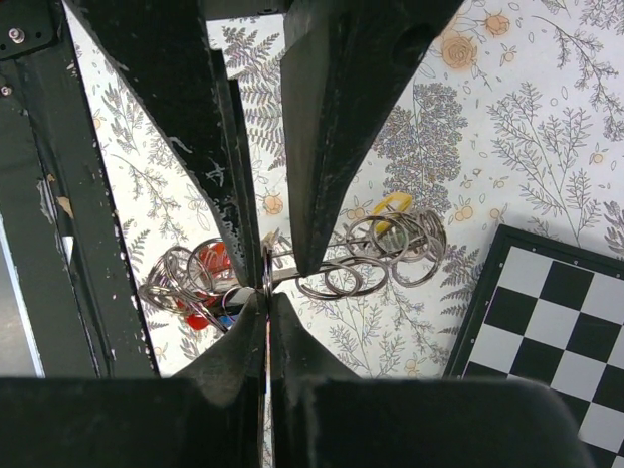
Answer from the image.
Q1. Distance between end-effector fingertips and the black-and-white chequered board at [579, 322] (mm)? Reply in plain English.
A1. I estimate 346 mm.

